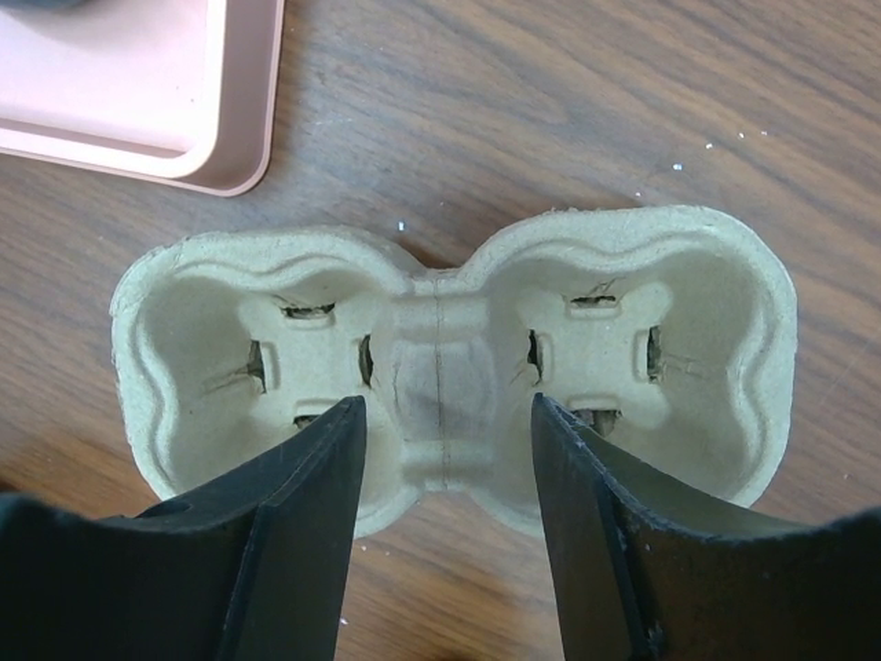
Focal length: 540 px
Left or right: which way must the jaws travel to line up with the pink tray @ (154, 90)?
left
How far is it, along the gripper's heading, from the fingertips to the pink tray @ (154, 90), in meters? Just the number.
0.130
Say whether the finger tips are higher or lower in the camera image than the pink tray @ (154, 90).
lower
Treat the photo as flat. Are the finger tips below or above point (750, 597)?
above
